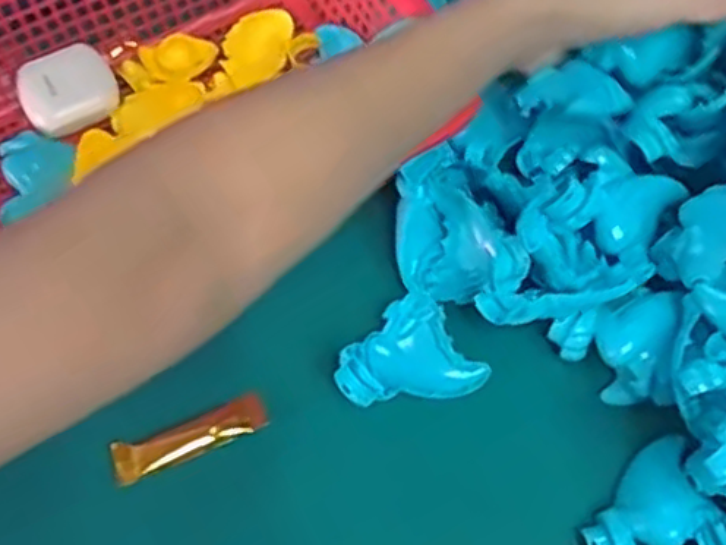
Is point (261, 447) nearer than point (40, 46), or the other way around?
point (261, 447)

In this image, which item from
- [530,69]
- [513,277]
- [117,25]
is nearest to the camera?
[513,277]

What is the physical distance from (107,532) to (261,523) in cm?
7.5

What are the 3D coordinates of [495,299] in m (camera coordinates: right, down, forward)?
(0.063, 0.013, 0.425)

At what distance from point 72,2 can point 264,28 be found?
0.372 feet

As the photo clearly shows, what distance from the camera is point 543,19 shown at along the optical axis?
40.6 centimetres

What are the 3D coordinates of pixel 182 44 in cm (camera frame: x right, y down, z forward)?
(-10.9, -13.8, 53.1)

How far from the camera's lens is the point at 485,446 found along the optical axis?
1.487 feet

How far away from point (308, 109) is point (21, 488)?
0.230 metres

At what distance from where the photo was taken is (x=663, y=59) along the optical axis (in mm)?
482

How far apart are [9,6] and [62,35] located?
0.039 meters

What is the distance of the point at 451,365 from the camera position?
450mm

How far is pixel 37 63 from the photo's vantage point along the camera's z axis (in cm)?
50.5

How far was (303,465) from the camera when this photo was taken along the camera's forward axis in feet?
1.458

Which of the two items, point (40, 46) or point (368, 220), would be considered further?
point (40, 46)

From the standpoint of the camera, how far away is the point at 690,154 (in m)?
0.466

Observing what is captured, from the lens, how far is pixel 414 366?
0.447 metres

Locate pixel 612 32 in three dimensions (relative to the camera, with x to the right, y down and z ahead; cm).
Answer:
(12.1, -11.6, 43.5)

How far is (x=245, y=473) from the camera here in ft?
1.441

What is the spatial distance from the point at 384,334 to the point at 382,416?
0.043 metres

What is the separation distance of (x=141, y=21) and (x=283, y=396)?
0.254 meters

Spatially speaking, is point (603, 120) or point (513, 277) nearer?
point (513, 277)

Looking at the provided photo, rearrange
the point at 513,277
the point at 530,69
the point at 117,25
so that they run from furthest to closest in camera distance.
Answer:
the point at 117,25 > the point at 530,69 > the point at 513,277
